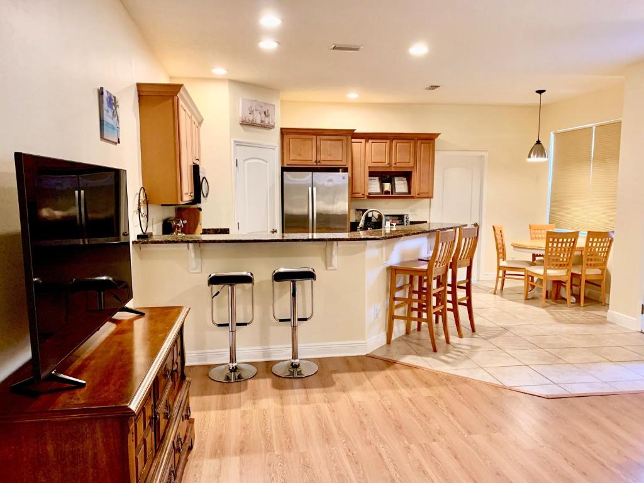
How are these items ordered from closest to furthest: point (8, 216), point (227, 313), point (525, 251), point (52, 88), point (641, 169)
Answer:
point (8, 216), point (52, 88), point (227, 313), point (641, 169), point (525, 251)

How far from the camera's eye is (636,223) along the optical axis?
4.34 m

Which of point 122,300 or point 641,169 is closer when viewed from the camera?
point 122,300

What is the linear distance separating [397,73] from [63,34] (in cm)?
355

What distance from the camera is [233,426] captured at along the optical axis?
2.60m

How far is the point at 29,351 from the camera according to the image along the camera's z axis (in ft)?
5.38

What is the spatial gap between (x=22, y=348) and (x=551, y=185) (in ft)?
23.2

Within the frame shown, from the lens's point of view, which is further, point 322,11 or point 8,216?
point 322,11

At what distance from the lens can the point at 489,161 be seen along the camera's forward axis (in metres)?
6.86

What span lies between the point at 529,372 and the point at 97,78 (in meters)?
3.64

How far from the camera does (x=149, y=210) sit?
368cm

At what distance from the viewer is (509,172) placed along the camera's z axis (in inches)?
272

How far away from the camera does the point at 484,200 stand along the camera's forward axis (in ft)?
22.6

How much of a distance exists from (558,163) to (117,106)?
6.18 m

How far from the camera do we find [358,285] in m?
3.65

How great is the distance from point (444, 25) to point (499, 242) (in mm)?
3658

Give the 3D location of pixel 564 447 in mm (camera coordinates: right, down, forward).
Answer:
(1333, 1133, 2371)

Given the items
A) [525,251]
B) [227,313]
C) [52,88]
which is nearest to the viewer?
[52,88]

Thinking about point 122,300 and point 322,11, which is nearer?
point 122,300

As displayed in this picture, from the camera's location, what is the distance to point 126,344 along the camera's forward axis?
1.77 meters

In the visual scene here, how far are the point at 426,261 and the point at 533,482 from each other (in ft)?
7.30

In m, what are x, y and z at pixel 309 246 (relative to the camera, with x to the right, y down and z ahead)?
(-0.10, 0.04, 3.54)

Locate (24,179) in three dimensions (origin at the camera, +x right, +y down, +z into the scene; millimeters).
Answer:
(-830, -173, 1202)
